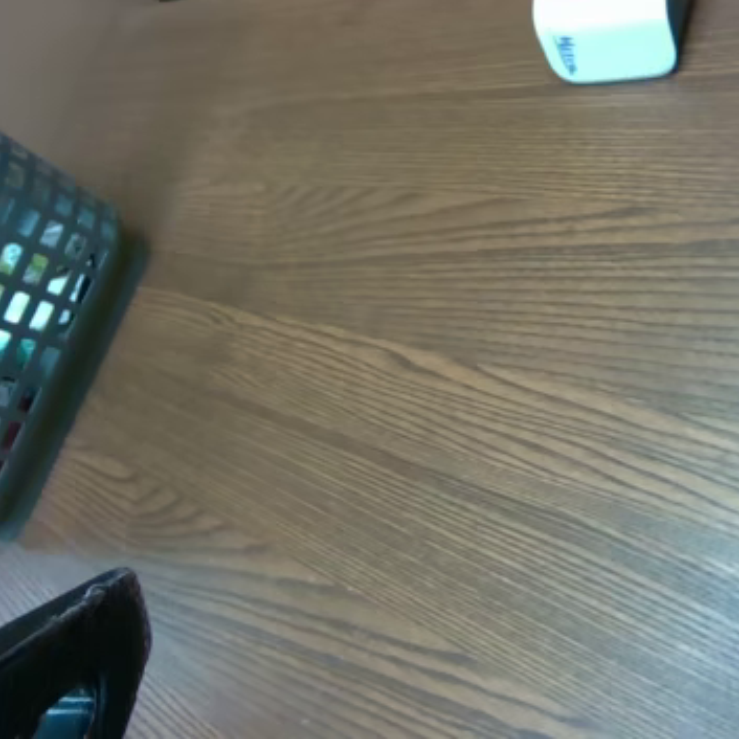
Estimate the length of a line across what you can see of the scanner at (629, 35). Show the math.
Physical span ≈ 9.3 cm
Endpoints: (536, 35), (683, 35)
Apparent span = 683 − 536 = 147 px
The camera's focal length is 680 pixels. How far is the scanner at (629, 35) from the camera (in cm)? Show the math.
Depth = focal length × physical span / apparent span = 680 × 9.3 / 147 = 43.0 cm
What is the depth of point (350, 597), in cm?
43.2
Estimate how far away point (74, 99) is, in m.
0.931
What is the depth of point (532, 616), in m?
0.369
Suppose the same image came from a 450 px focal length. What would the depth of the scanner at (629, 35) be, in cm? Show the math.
Depth = focal length × physical span / apparent span = 450 × 9.3 / 147 = 28.5 cm
